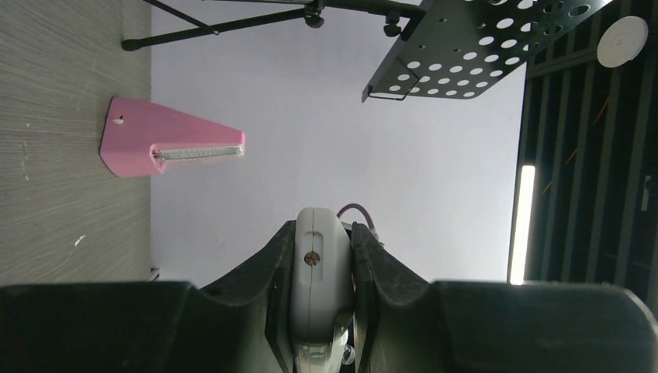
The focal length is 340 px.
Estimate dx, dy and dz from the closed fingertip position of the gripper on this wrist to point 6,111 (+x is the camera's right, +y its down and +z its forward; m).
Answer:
(-0.289, -0.087, 0.152)

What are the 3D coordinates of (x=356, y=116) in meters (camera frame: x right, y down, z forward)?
(0.066, -0.169, 0.807)

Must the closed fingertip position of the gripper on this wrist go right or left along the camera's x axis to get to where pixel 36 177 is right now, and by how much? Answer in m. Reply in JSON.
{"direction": "left", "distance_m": 0.300}

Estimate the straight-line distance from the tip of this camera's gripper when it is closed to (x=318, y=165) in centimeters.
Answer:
65.8

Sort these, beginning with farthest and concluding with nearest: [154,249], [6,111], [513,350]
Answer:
1. [154,249]
2. [6,111]
3. [513,350]

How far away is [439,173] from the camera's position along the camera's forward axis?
87.1 centimetres

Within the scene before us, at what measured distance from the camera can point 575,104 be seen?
201.1 cm

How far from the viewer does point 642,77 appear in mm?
1685

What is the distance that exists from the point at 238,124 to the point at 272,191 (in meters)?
0.17

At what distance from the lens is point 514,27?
0.50m

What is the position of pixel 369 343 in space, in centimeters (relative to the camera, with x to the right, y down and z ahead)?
(0.9, 3.4, 7.4)

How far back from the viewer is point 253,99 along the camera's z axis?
752 mm

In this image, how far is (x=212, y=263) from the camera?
0.78m

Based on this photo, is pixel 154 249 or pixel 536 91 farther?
pixel 536 91

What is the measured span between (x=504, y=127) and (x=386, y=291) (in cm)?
96.1

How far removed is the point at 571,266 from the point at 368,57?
6.600ft

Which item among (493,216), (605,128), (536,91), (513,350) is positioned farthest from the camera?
(536,91)

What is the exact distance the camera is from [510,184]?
36.15 inches

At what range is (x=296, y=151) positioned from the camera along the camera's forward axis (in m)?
0.79

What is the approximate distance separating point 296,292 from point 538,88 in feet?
8.23

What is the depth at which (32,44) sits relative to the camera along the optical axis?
332 millimetres

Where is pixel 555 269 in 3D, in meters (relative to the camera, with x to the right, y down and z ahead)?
(1.448, 0.521, 2.116)

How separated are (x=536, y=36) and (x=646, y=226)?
180.0 cm

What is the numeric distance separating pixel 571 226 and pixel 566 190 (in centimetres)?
21.9

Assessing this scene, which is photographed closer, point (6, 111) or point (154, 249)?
point (6, 111)

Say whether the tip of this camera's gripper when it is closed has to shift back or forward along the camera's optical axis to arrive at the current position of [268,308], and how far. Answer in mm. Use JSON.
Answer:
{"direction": "back", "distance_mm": 78}

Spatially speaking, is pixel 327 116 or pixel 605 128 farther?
pixel 605 128
